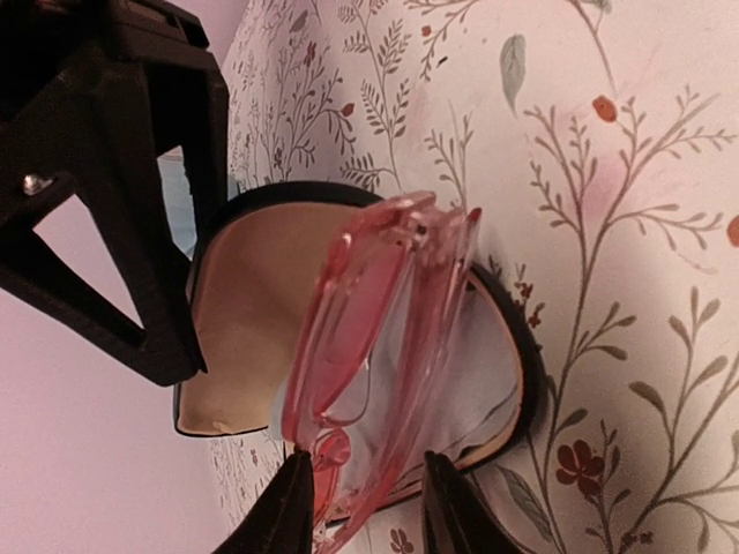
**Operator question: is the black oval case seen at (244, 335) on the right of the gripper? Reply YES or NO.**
NO.

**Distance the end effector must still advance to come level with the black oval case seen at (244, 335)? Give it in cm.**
Around 4.4 centimeters.

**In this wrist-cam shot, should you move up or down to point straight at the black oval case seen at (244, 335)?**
Up.

